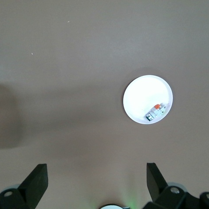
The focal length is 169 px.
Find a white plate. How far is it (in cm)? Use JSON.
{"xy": [147, 99], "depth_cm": 63.3}
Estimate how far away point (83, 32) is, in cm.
57.7
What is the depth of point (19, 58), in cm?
58.8
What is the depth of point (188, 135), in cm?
68.0
